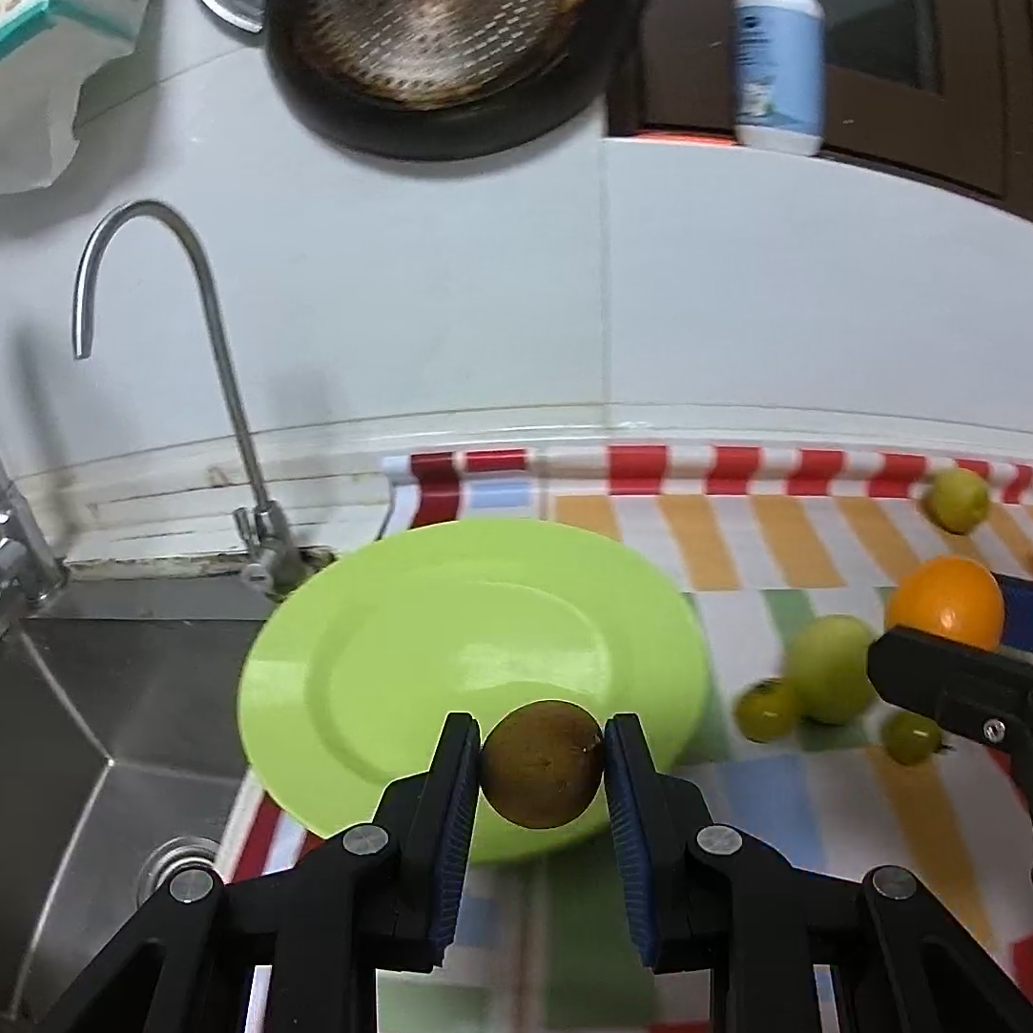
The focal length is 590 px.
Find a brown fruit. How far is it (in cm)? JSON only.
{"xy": [539, 774], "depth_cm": 10.8}
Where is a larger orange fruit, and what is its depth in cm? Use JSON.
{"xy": [953, 598], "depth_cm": 11.2}
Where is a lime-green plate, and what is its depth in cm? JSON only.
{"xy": [470, 615], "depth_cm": 31.0}
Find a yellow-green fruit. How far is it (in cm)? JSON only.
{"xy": [958, 495], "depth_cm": 34.2}
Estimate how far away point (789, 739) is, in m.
0.238
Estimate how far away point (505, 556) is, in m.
0.338
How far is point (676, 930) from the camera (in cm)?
6.6
